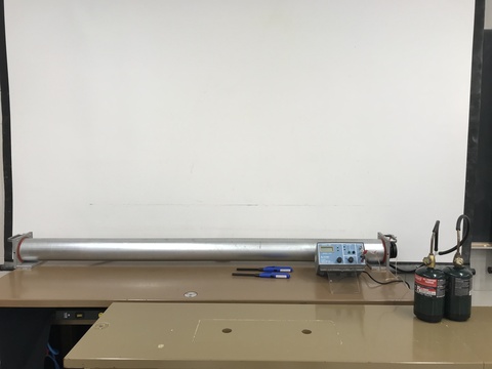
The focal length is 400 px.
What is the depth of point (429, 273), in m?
1.363
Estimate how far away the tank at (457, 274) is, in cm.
142.3
